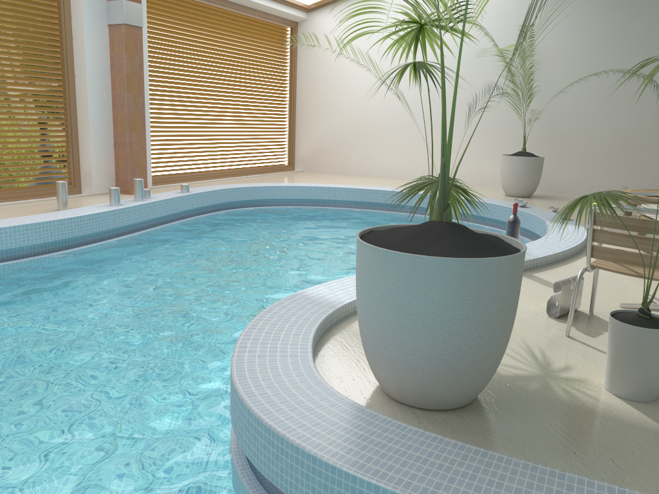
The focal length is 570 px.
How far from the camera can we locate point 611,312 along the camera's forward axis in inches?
97.0

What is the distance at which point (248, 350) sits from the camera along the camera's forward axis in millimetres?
2528

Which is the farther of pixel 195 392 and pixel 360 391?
pixel 195 392

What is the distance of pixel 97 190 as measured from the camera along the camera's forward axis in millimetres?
7611

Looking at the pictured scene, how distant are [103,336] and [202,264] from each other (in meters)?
1.84

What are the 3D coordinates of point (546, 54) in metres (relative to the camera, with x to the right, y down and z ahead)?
(3.61, -3.21, 9.50)

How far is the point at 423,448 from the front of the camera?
71.7 inches

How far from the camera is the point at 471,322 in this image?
202 centimetres

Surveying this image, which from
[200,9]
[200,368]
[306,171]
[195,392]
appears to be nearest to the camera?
[195,392]

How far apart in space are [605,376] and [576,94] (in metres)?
8.10

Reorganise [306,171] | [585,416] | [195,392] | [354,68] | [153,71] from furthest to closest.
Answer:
[306,171]
[354,68]
[153,71]
[195,392]
[585,416]

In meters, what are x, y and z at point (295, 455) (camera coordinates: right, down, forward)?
(-0.11, 0.67, 1.83)

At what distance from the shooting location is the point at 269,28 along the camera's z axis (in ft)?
36.7

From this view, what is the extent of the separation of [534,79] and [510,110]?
633mm

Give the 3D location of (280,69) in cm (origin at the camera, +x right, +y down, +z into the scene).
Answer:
(-101, -365, 1176)

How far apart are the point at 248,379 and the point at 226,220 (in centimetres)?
544

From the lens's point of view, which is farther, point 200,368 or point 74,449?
point 200,368

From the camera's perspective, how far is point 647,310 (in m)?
2.36

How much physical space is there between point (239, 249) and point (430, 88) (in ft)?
20.1

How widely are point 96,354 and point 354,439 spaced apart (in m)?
1.98

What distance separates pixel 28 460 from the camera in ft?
7.36

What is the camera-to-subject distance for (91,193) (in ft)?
24.7

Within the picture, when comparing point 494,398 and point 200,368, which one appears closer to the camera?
point 494,398
